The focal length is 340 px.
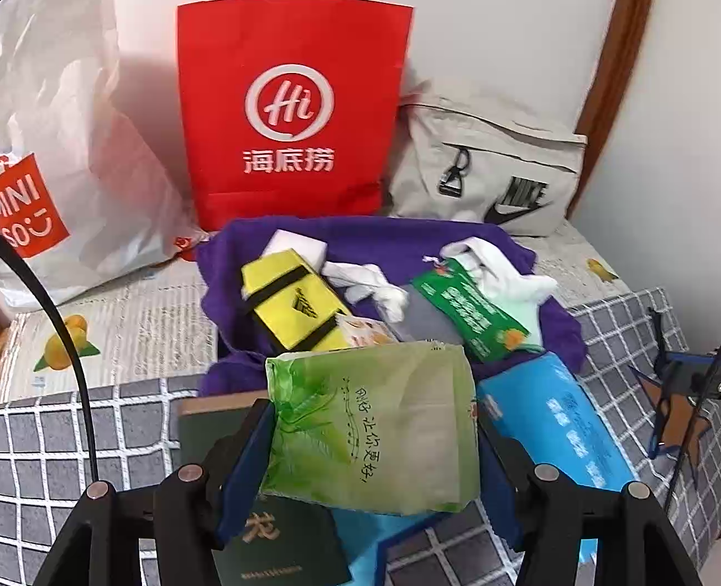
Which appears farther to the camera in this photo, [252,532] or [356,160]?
[356,160]

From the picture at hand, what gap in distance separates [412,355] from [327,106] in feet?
0.962

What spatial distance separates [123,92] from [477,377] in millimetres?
521

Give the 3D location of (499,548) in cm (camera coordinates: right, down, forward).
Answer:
(10.1, 18.3, 17.9)

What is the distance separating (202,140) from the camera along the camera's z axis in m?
0.303

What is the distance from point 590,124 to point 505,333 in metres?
0.591

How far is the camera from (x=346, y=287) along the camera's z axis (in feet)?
1.081

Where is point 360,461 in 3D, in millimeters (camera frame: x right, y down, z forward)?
(0, 50, 91)

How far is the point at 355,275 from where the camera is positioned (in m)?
0.309

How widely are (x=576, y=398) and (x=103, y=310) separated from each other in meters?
0.444

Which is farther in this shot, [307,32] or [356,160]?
[356,160]

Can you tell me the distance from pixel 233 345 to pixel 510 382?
0.203 m

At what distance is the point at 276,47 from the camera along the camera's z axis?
0.818 feet

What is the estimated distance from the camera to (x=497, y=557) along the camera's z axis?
0.173m

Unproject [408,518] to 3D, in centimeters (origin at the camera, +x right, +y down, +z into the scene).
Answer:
(3.3, 15.7, 19.7)

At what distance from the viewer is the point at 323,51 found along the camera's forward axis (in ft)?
0.858

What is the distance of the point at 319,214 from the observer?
0.396 meters

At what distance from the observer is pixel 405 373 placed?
103 mm

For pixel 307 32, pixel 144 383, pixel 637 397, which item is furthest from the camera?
pixel 637 397

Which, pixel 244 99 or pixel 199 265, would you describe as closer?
pixel 244 99

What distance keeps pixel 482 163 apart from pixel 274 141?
247mm

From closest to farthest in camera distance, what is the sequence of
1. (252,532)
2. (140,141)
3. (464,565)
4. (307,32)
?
(252,532), (464,565), (307,32), (140,141)

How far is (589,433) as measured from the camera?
19.2cm
